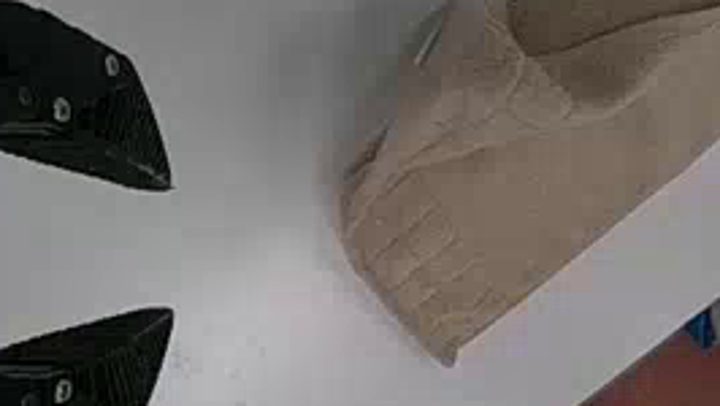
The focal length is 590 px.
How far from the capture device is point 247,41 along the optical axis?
27.3 centimetres

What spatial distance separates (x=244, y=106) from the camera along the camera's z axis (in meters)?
0.29

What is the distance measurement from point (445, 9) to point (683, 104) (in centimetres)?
19.0

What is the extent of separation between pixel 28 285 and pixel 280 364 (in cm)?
15.1

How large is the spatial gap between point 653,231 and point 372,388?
0.793 ft

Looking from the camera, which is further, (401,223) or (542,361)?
(542,361)

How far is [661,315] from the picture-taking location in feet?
1.62

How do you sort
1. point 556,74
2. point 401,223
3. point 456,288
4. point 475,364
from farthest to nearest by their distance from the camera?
point 475,364 > point 456,288 > point 401,223 > point 556,74

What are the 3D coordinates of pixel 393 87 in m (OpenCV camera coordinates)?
(0.018, -0.059, 0.309)

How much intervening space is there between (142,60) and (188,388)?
19.6cm

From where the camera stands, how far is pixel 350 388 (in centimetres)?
40.0

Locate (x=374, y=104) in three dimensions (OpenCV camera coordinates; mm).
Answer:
(8, -51, 309)

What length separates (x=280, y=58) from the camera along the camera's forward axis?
0.28 metres

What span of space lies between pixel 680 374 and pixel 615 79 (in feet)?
7.63

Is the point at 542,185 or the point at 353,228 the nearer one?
the point at 353,228

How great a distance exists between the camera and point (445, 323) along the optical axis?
38.7cm

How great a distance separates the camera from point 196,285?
1.052ft

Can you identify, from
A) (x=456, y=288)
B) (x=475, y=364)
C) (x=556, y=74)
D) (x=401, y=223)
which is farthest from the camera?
(x=475, y=364)

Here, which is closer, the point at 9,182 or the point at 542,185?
the point at 9,182

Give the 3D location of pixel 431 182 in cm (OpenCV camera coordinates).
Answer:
(4.1, -1.1, 33.7)

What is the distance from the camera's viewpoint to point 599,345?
481mm

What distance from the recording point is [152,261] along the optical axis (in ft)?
1.00

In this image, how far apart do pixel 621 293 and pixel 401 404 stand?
0.642 ft
